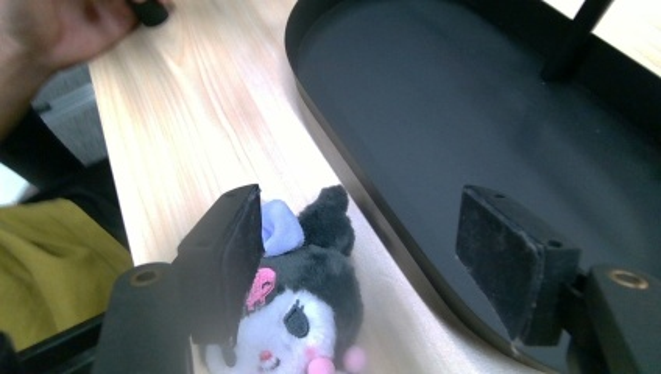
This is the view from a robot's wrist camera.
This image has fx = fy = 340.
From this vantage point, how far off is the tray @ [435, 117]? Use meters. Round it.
~0.21 meters.

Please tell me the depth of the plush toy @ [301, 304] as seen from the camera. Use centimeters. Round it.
~13 centimeters.

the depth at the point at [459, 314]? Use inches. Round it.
~6 inches.

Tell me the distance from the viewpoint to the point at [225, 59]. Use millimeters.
~260 millimeters.

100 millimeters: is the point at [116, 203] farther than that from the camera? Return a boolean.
True

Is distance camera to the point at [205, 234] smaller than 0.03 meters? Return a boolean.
False

